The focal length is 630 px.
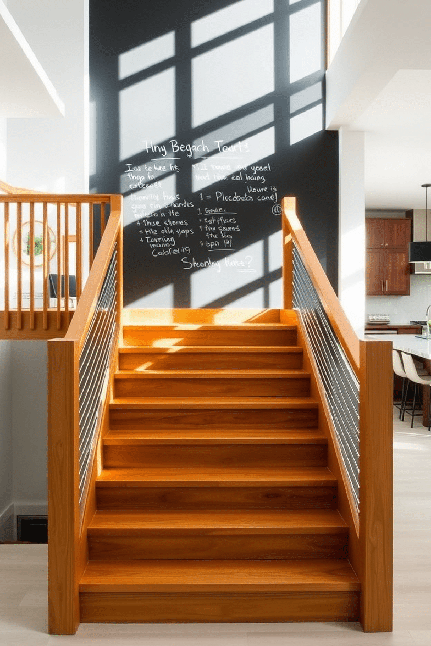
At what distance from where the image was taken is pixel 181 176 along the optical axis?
19.2 ft

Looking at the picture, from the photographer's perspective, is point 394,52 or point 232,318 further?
point 232,318

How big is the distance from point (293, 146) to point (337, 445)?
341cm

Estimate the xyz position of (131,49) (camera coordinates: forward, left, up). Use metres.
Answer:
(5.77, 0.78, 2.54)

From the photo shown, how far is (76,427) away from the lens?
108 inches

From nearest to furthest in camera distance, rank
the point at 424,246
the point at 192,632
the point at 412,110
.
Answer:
the point at 192,632, the point at 412,110, the point at 424,246

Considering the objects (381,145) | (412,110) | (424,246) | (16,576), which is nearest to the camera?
(16,576)

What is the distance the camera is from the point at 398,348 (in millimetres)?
7540

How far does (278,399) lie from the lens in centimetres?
393

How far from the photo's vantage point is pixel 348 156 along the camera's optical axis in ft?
18.9

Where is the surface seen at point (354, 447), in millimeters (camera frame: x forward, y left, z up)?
(3338, -736, -657)

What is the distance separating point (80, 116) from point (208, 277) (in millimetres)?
1920

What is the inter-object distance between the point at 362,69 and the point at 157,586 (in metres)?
3.45

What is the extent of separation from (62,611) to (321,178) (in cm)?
445

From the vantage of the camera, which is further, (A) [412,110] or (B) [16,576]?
(A) [412,110]

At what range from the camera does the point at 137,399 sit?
13.0 ft

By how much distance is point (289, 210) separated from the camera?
4.82 meters

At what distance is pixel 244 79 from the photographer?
19.1 ft

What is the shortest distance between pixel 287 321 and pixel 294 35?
2800 mm

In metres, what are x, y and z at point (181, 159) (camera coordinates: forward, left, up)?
(5.83, 0.32, 1.53)

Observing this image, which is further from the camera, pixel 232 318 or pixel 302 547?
pixel 232 318

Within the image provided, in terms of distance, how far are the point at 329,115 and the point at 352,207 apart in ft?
2.83

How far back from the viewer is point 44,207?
4736mm
